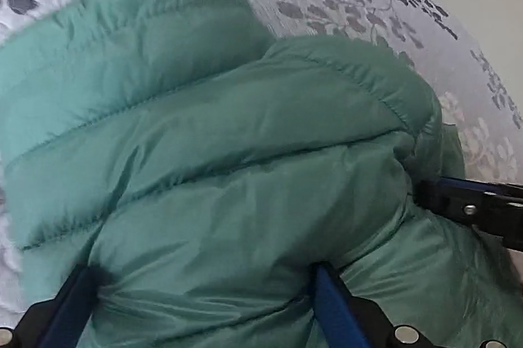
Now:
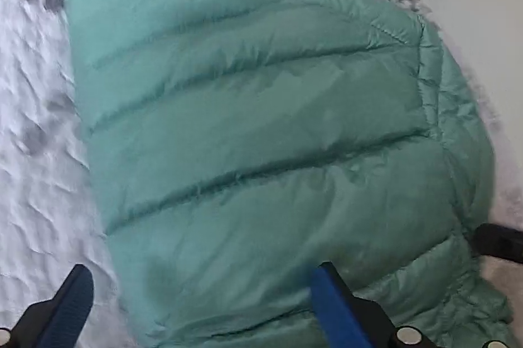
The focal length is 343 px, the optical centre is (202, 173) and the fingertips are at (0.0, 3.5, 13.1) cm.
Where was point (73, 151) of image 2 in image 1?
[10, 259]
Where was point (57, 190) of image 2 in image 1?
out of view
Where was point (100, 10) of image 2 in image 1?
[25, 76]
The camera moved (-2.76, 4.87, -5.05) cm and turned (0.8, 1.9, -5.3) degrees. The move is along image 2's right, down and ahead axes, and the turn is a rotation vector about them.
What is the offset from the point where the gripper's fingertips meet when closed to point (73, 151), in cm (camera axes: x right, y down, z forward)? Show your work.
Same point in image 1: (10, 259)
Lens distortion: too large to triangulate
Depth ~ 19.6 cm
Right of the camera ~ -7.7 cm
Down from the camera ~ -1.3 cm
Offset = (right, down, depth) - fingertips = (-7.7, -1.3, 19.6) - (0.0, 3.5, 13.1) = (-7.7, -4.8, 6.5) cm
Between the fingers? no
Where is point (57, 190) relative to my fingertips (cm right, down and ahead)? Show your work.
Same point in image 1: out of view, so can't triangulate
Depth ~ 18.3 cm
Right of the camera ~ -8.3 cm
Down from the camera ~ 1.0 cm
Offset = (right, down, depth) - fingertips = (-8.3, 1.0, 18.3) - (0.0, 3.5, 13.1) = (-8.3, -2.5, 5.2) cm
Between the fingers? no
